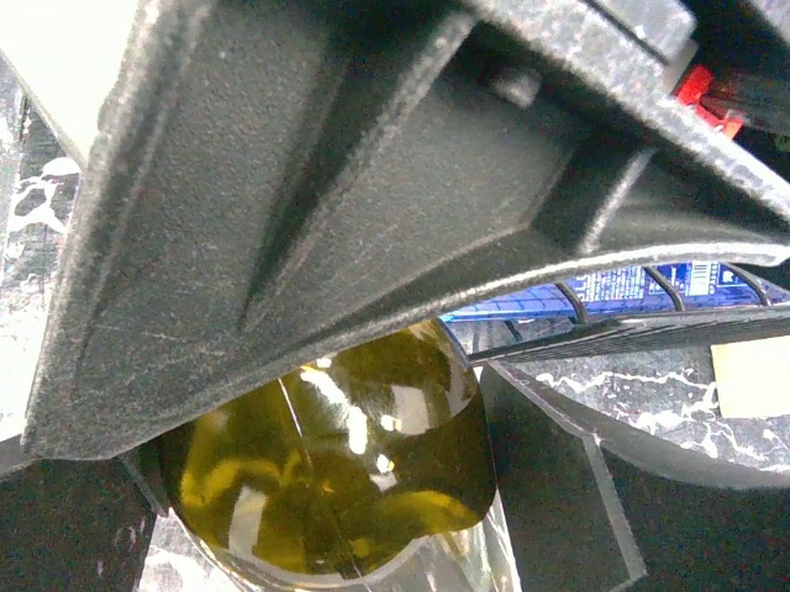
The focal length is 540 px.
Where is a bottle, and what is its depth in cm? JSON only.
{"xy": [330, 469], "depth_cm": 9.0}
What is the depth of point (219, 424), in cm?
9.6
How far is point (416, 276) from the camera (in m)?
0.07
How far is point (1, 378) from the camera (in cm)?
23.8
